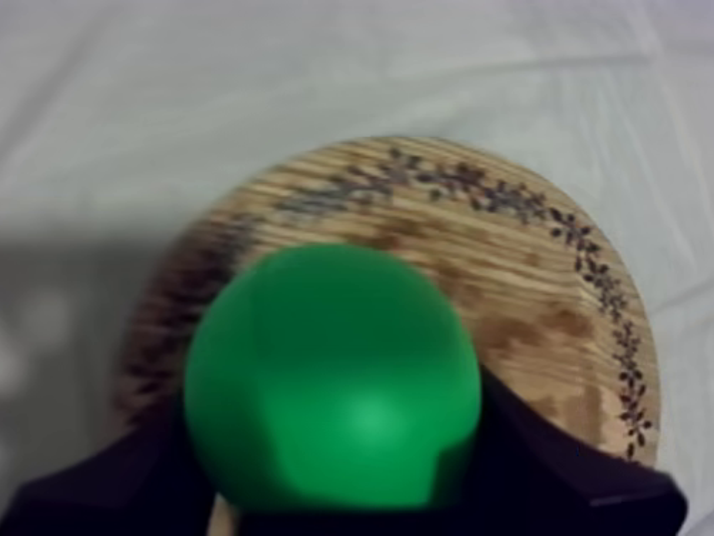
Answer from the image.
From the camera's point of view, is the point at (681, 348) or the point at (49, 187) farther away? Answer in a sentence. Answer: Of the point at (49, 187) and the point at (681, 348), the more remote from the camera is the point at (681, 348).
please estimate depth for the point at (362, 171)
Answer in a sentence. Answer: The distance between the lens and the point at (362, 171) is 27.6 centimeters.
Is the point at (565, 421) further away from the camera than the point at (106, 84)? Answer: Yep
